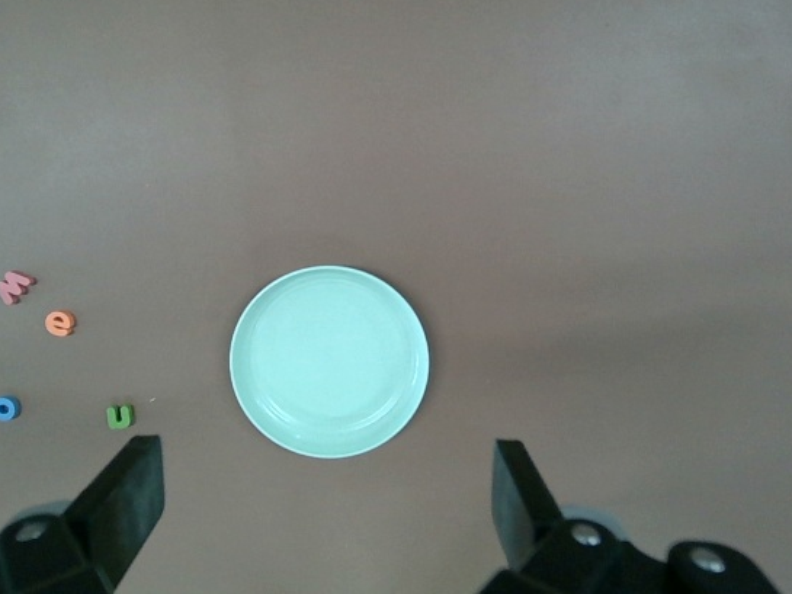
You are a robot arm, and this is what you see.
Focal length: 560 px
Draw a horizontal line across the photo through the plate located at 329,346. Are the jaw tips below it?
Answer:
Yes.
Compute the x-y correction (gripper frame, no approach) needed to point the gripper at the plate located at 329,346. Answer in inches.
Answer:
You'd move 1.1 inches left and 3.5 inches down.
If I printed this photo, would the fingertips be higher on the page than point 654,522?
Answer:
Yes.
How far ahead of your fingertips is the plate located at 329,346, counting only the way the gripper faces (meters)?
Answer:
About 0.404 meters along the axis.
